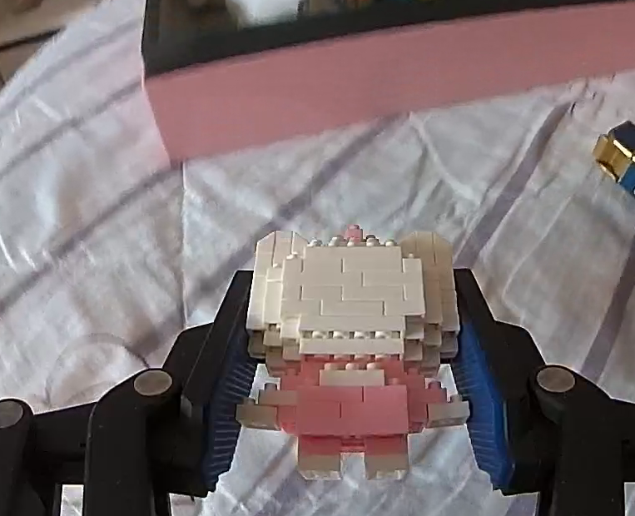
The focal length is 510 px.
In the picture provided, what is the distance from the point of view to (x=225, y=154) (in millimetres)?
223

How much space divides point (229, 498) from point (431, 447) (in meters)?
0.060

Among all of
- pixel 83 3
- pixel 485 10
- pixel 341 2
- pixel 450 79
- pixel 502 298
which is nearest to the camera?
pixel 502 298

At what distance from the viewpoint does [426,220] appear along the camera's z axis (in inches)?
7.63

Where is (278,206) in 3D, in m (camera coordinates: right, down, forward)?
(-0.015, -0.020, 0.202)

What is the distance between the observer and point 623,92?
0.753ft

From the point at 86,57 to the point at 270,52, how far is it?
0.158m

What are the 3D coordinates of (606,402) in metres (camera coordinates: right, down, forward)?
(0.045, 0.026, 0.072)

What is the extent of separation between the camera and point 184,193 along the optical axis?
8.28 inches

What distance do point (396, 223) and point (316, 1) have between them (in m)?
0.123

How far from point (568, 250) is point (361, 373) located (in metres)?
0.126

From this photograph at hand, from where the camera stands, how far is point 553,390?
0.076 m

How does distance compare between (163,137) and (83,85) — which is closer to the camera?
(163,137)

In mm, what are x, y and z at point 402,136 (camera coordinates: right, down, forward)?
(38, -54, 222)

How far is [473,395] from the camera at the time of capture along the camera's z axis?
89 mm

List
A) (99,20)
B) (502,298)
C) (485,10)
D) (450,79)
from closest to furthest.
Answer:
(502,298)
(485,10)
(450,79)
(99,20)

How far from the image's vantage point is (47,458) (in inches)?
2.81

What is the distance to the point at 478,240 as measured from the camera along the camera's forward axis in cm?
18.7

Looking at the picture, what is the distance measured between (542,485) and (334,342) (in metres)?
0.045

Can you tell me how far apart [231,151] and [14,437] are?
0.174m

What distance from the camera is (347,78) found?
0.681 ft

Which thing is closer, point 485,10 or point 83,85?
point 485,10

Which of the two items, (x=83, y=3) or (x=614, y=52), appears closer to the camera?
(x=614, y=52)
